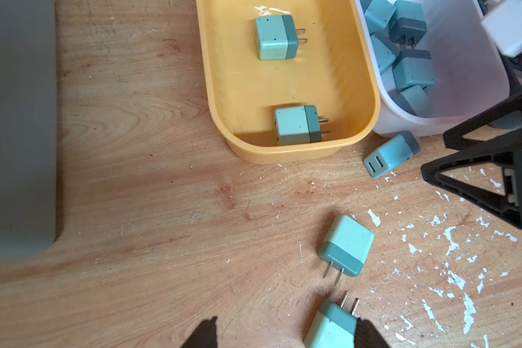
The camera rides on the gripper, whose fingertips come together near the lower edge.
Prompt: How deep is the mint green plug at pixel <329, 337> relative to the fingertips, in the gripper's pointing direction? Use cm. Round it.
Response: 8 cm forward.

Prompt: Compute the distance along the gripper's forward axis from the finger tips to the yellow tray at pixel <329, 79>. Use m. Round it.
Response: About 0.28 m along the axis.

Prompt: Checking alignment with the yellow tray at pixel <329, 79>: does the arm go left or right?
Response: For the yellow tray at pixel <329, 79>, it's right.

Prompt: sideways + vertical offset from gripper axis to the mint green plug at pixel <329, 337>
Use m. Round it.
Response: It's 0.04 m to the right and 0.12 m down.

